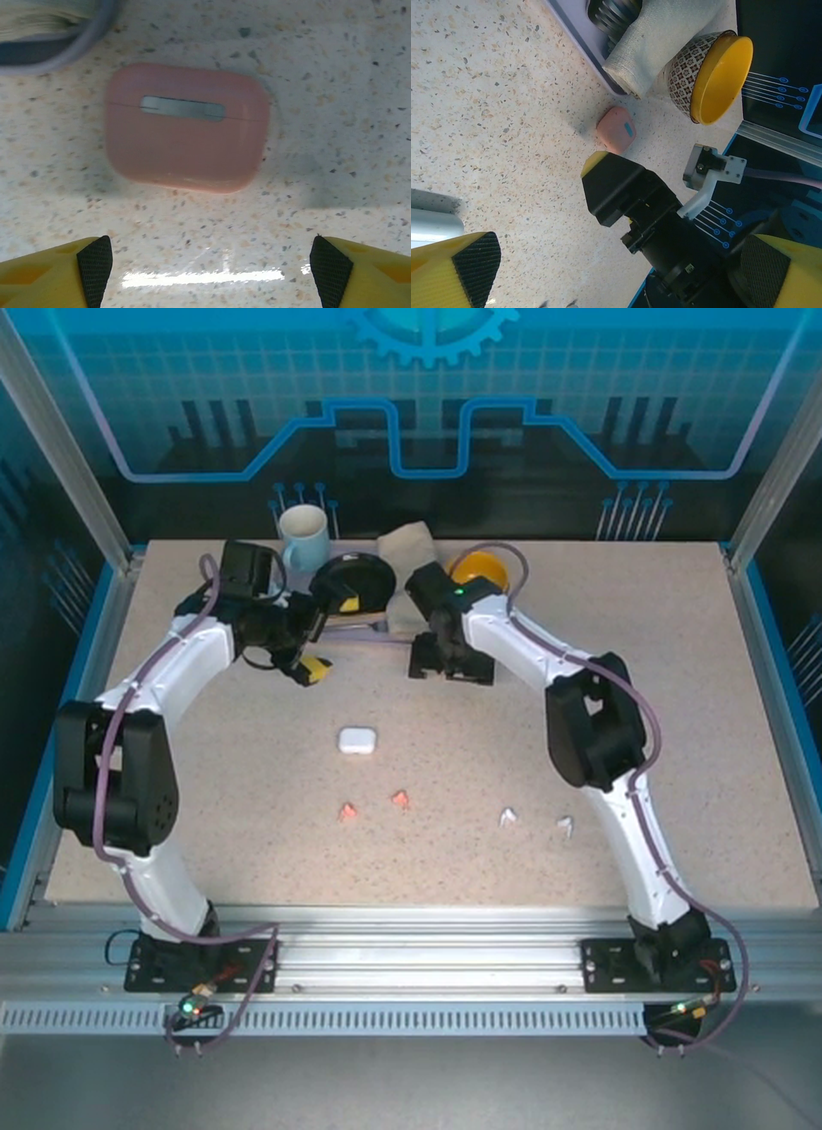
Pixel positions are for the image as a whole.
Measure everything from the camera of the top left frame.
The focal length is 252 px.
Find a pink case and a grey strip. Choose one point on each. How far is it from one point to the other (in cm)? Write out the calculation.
Pink case: pixel (186, 127), depth ≈ 10.0 cm
Grey strip: pixel (183, 108), depth ≈ 9.9 cm
Offset across the image ≈ 0.8 cm
Depth offset = 10.0 − 9.9 = 0.1 cm
Total distance = √(offset across the image² + depth offset²) = √(0.8² + 0.1²) = 0.8 cm
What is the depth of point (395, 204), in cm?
10.6
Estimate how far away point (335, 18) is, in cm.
9.3
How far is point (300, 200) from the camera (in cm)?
10.9
